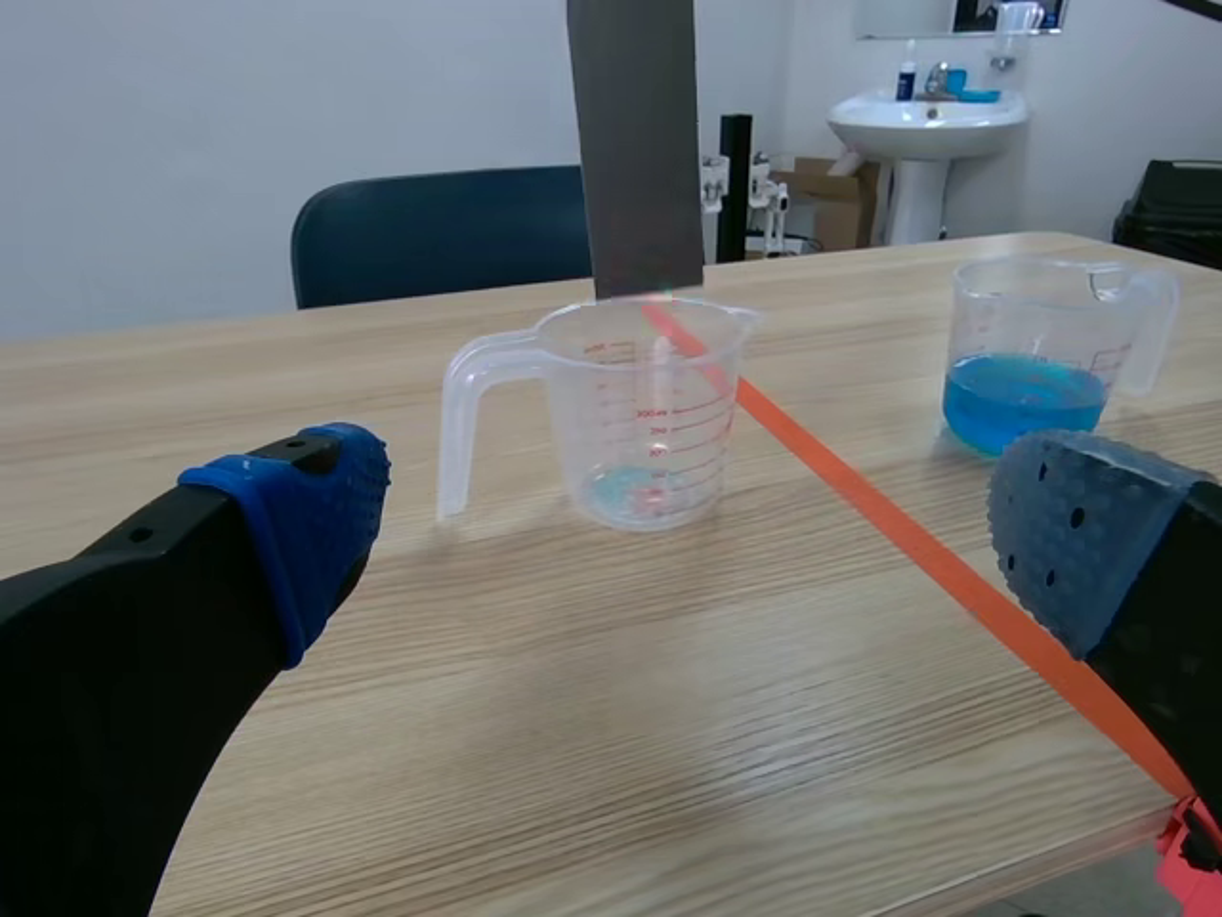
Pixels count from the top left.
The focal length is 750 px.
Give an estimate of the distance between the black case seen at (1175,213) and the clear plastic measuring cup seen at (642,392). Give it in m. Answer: 2.384
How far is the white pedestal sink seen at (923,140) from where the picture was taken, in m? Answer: 2.130
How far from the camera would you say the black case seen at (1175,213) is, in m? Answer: 2.017
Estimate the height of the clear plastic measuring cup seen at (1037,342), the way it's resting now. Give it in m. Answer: 0.085
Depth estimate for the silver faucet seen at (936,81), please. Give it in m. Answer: 2.354
